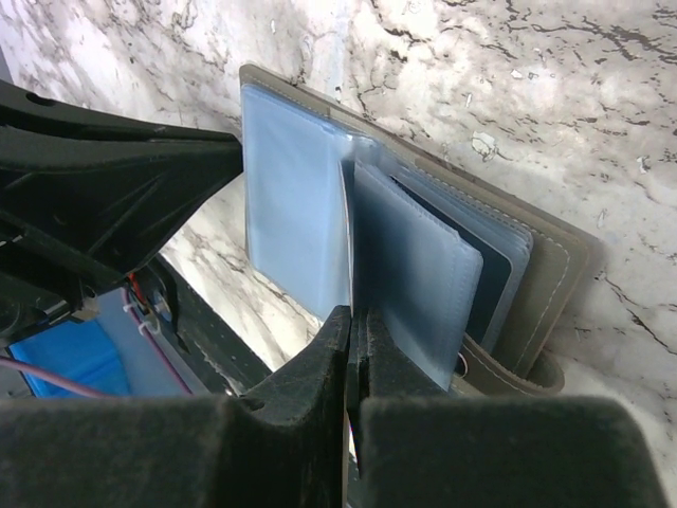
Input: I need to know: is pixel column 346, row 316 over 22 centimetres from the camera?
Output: No
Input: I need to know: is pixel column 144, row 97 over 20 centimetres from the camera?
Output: Yes
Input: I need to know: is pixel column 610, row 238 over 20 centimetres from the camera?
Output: No
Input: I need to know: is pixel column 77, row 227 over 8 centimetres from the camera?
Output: Yes
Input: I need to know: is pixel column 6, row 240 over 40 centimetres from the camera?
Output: No
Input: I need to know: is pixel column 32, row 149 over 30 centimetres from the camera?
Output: No
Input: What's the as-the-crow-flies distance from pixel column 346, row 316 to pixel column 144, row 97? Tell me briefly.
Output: approx 23.6 centimetres
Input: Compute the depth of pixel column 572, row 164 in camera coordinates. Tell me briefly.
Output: 11.2 centimetres.
